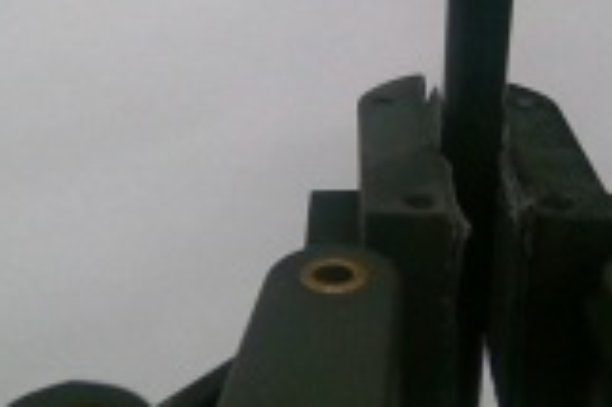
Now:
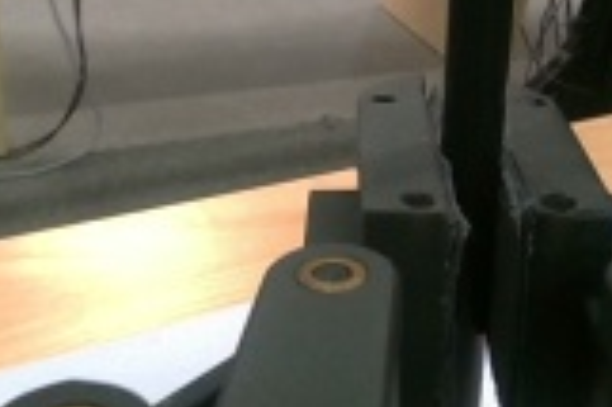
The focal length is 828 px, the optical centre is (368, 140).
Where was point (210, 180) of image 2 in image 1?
out of view
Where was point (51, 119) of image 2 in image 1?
out of view
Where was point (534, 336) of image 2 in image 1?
on the gripper
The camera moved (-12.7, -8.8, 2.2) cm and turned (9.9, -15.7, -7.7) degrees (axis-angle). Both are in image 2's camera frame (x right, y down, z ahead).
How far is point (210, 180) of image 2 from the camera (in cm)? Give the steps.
In image 1: out of view, so can't triangulate
Estimated depth ≈ 162.1 cm
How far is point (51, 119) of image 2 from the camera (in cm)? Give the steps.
In image 1: out of view, so can't triangulate
Estimated depth ≈ 172.1 cm
